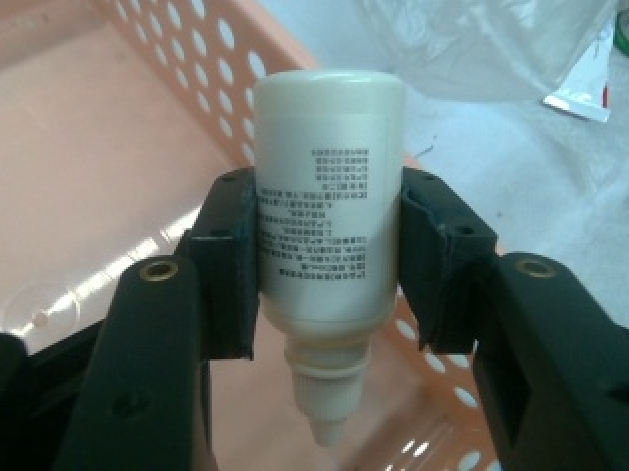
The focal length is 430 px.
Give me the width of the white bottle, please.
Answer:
31 millimetres
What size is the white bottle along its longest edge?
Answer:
91 millimetres
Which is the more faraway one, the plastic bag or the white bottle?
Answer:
The plastic bag
